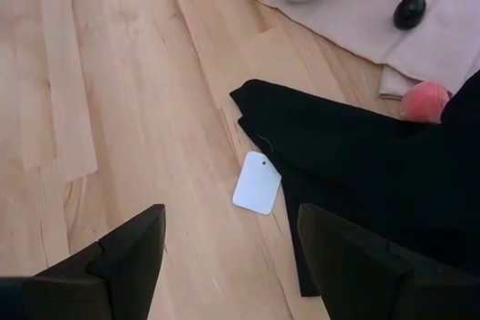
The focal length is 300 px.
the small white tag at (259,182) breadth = 35 mm
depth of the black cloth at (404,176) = 227 mm
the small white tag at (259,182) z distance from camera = 263 mm
